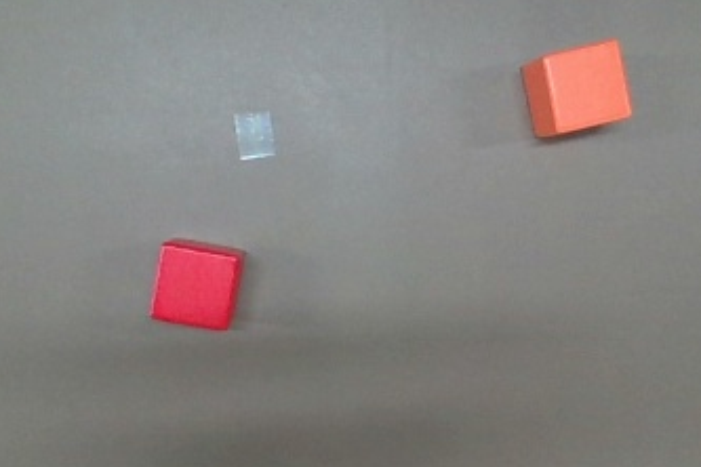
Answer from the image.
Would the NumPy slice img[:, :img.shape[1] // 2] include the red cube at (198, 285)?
yes
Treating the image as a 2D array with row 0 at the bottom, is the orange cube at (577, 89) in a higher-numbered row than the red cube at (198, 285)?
yes
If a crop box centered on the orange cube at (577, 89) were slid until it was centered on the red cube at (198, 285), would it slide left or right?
left
